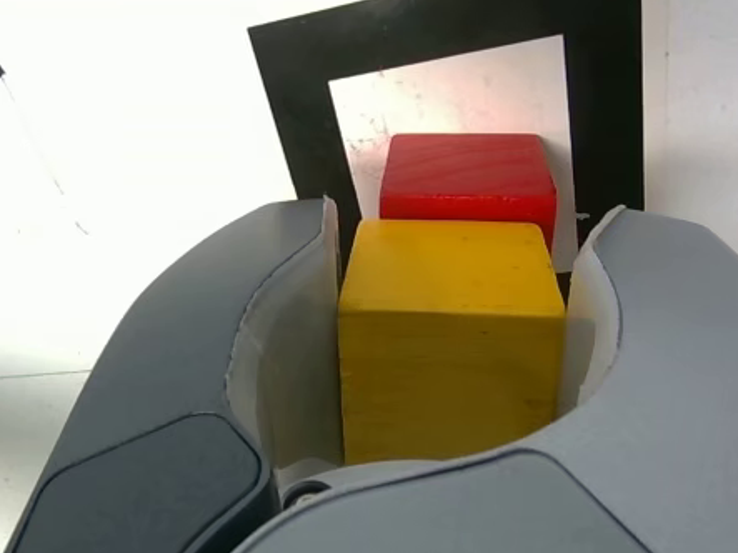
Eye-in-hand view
the surface at (483, 9) camera range: 16.3 centimeters.
the yellow cube near (450, 340) or the red cube near (467, 177) farther away: The red cube.
the surface at (478, 12) camera depth: 16.3 centimeters.
camera-nearest of the surface at (24, 333) and the surface at (85, 102): The surface at (85, 102).
excess range of the surface at (602, 204) relative to the surface at (642, 430): 12.2 centimeters.
the yellow cube near (450, 340) ↔ the red cube near (467, 177) distance: 5.5 centimeters.
the surface at (90, 249) distance from lens: 21.8 centimeters.
